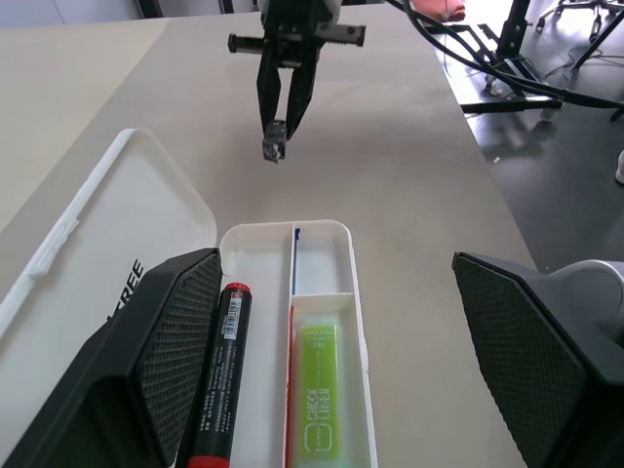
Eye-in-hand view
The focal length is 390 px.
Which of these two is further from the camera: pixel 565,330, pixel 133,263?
pixel 133,263

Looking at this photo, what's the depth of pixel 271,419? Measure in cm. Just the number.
20.0

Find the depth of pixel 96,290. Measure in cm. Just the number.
15.9

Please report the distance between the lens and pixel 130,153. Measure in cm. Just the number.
19.7

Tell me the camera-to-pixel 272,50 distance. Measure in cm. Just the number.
28.3

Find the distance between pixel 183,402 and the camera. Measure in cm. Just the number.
7.4

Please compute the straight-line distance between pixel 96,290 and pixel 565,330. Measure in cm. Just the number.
16.3

